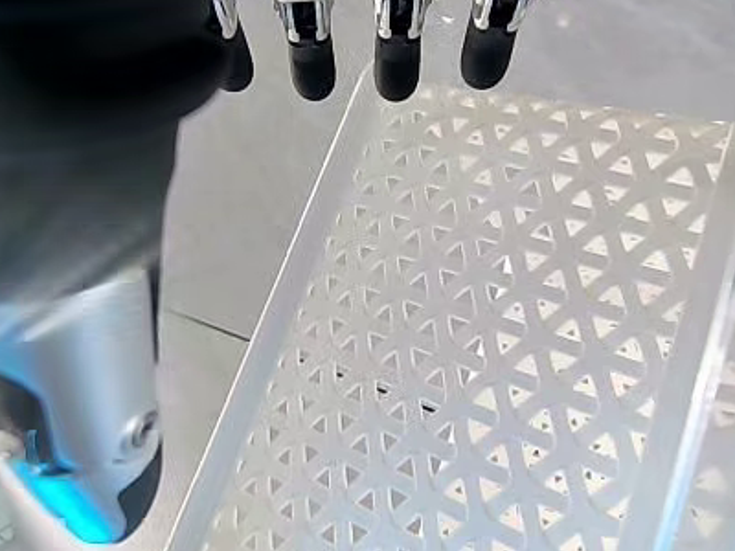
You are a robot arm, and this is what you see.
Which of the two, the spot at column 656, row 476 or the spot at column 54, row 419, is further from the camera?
The spot at column 656, row 476
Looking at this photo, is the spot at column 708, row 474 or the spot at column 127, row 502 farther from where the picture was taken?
The spot at column 708, row 474
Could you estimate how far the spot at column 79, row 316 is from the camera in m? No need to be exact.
Approximately 0.06 m
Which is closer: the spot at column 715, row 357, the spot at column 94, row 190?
The spot at column 94, row 190
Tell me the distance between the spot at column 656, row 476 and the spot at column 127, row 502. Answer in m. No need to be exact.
Approximately 0.10 m
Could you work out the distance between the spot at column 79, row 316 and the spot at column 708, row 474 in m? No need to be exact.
Approximately 0.17 m
